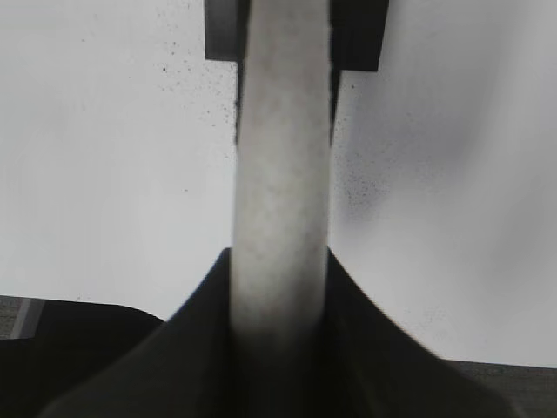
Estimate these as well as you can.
please estimate depth for pixel 143,205
About 23.4 centimeters
Going by depth from the camera, is pixel 98,187 the nearer one relative to pixel 438,70?
No
Farther one, pixel 493,148 or pixel 494,262?
Pixel 494,262
Estimate the true distance between pixel 473,225 and pixel 493,148.
About 4.4 centimeters
